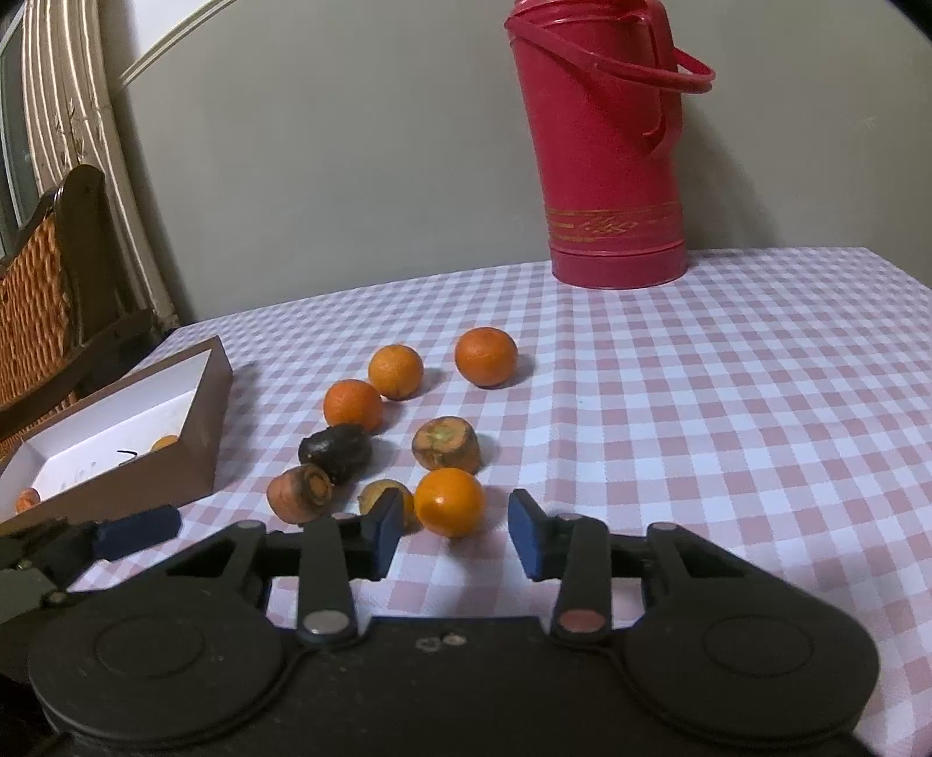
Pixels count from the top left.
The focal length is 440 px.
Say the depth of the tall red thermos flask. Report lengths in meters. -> 0.286
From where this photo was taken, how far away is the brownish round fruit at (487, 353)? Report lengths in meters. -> 0.277
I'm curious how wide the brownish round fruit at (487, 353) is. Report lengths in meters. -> 0.041
